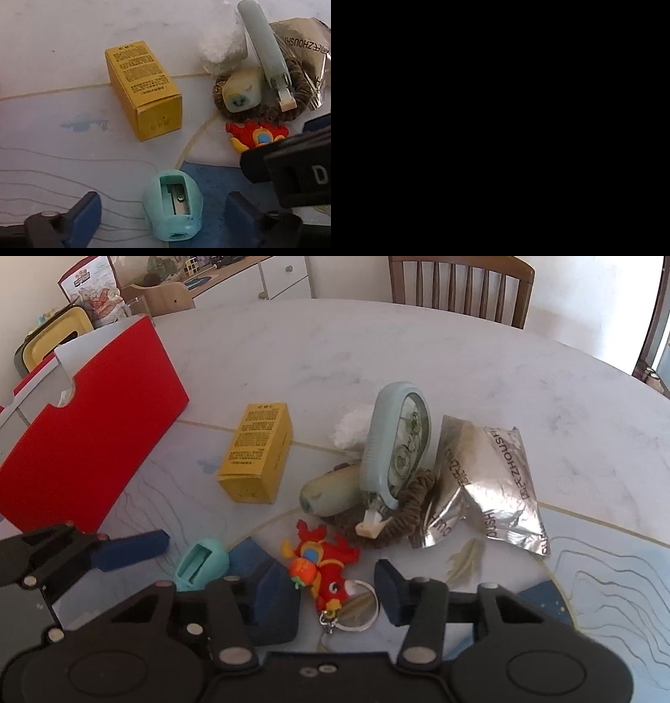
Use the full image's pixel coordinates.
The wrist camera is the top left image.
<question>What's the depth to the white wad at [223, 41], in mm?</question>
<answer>The white wad at [223, 41] sits about 235 millimetres away.</answer>
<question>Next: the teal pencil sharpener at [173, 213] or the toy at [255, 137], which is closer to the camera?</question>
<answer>the teal pencil sharpener</answer>
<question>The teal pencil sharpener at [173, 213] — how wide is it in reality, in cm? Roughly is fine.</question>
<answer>Approximately 3 centimetres.</answer>
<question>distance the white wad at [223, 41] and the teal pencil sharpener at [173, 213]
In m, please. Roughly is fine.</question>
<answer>About 0.15 metres, straight-line.</answer>
